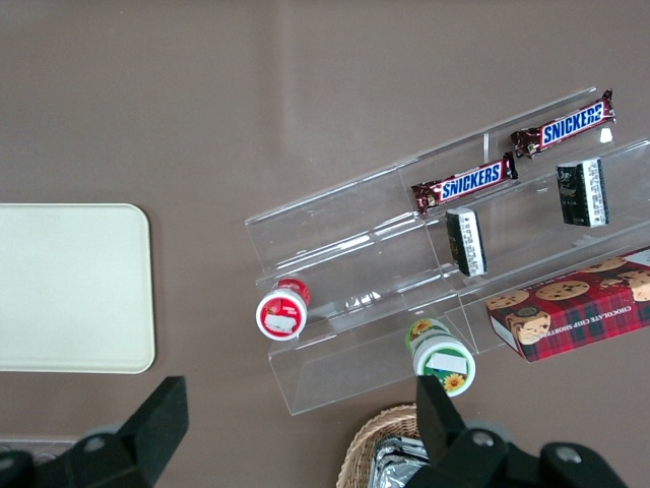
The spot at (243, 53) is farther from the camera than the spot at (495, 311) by 12.4 centimeters.
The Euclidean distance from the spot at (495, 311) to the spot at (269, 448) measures 41.2 centimeters.
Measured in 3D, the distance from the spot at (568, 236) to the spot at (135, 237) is 61.7 centimeters.
